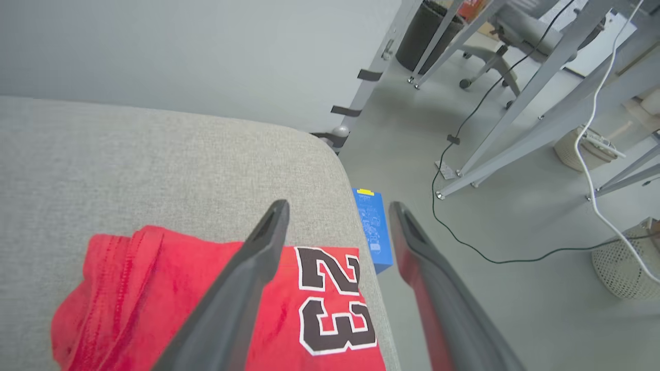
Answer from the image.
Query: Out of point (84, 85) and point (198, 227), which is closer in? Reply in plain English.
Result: Point (198, 227) is closer to the camera.
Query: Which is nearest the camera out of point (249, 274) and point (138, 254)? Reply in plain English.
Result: Point (249, 274) is in front.
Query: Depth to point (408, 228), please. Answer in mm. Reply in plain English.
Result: It's 90 millimeters away.
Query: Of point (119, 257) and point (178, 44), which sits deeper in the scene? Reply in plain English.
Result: It's point (178, 44).
